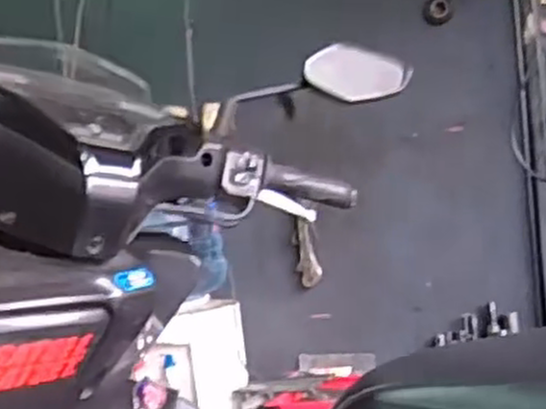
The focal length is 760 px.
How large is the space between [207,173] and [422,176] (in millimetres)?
956

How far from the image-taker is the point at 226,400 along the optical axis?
1612 mm

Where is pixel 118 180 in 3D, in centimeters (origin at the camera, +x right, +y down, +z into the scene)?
(-14.1, -2.1, 74.7)

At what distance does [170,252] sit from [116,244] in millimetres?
147

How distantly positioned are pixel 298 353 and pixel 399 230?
0.373 m

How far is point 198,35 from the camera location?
188.2 centimetres

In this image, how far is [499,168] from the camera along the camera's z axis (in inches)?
60.78

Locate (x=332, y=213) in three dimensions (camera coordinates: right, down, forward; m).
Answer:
(0.137, 0.022, 1.713)

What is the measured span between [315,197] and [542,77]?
716 millimetres

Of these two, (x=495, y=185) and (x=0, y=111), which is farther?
(x=495, y=185)

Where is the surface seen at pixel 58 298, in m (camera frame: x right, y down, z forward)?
(-0.187, 0.084, 0.706)

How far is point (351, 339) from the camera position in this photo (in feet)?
5.438

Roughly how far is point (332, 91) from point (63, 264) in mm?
374

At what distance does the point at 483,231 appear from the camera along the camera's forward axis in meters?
1.598

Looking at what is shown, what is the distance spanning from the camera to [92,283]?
2.423ft

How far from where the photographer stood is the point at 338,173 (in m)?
1.825

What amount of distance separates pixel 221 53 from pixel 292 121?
0.239 metres

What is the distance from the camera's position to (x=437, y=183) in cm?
169.8

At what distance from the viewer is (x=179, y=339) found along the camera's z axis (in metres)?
1.661
